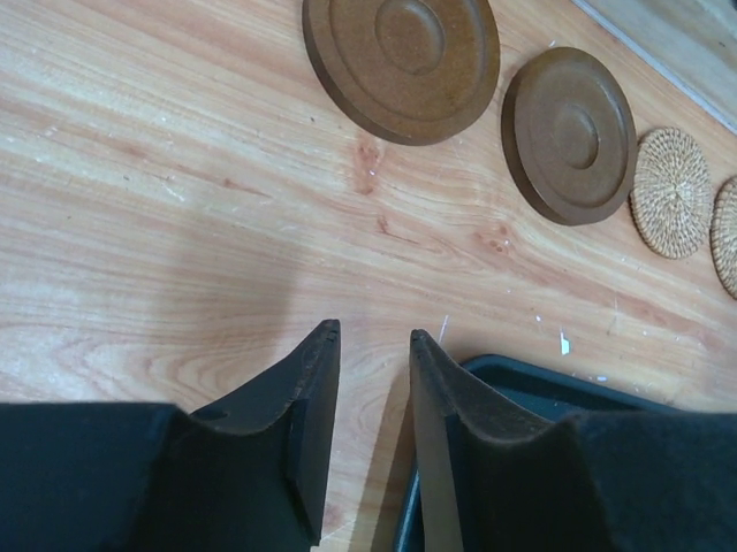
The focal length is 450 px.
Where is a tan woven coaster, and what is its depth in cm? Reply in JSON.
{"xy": [671, 192], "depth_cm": 32.4}
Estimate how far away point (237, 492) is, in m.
0.05
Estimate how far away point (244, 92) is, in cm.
19.7
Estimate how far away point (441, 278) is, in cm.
24.1
